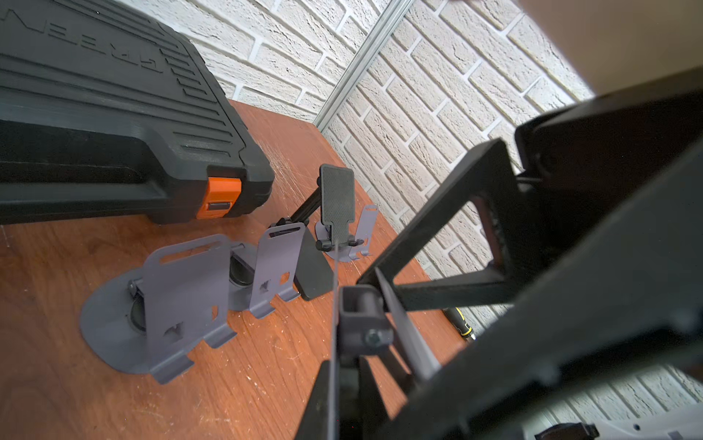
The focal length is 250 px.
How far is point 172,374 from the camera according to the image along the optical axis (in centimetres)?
16.5

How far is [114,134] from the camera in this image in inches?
7.78

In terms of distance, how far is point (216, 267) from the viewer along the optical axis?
185 millimetres

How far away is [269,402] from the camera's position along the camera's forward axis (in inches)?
8.79

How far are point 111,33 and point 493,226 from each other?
1.295 ft

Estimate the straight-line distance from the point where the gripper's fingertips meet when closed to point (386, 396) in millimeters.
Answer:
266

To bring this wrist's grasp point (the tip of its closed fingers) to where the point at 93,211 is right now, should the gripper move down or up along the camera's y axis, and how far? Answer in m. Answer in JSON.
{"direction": "up", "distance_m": 0.062}

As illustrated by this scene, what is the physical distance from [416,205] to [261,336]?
51.2cm

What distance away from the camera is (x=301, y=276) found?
0.328 metres

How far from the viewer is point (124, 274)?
8.21 inches

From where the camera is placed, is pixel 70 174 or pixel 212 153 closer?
pixel 70 174

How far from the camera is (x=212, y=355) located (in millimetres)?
216

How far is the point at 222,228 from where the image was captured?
29.7 cm

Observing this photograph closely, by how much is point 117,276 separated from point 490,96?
2.235 ft

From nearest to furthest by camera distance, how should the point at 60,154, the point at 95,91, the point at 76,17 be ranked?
the point at 60,154, the point at 95,91, the point at 76,17

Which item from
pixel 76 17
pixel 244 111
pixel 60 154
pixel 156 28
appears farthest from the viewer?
pixel 244 111

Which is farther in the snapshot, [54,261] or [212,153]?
[212,153]

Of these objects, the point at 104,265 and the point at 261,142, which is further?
the point at 261,142

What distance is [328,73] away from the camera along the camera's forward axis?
0.646 metres

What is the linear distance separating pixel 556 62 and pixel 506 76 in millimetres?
81

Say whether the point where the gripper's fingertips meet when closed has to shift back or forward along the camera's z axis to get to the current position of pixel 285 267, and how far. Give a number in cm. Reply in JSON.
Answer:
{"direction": "forward", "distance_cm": 16.1}

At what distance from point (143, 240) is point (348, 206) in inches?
8.51

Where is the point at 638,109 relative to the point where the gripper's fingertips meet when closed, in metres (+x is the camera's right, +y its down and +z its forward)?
(0.067, -0.076, -0.039)

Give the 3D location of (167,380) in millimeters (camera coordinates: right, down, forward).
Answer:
(-116, 94, 161)

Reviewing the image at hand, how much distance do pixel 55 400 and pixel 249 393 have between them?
0.397 feet

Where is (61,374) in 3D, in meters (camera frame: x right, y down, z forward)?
(-0.182, 0.088, 0.157)

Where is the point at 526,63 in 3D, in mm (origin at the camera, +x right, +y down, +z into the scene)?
(369, -313, 504)
